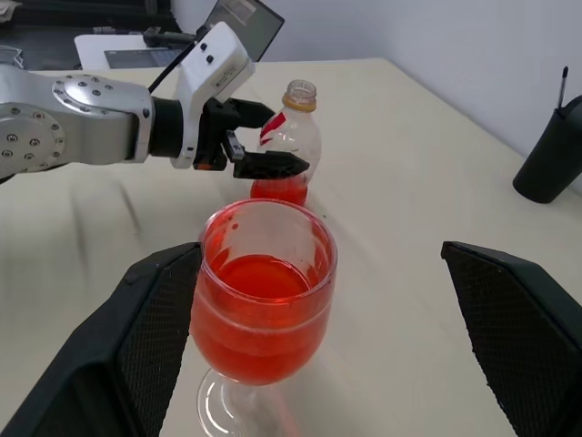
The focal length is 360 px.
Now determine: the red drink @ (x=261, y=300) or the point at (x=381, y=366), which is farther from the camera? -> The point at (x=381, y=366).
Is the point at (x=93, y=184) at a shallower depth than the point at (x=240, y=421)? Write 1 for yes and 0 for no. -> 0
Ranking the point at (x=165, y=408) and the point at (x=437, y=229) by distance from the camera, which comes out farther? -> The point at (x=437, y=229).
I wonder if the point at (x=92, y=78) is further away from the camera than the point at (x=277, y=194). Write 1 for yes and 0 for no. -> 0
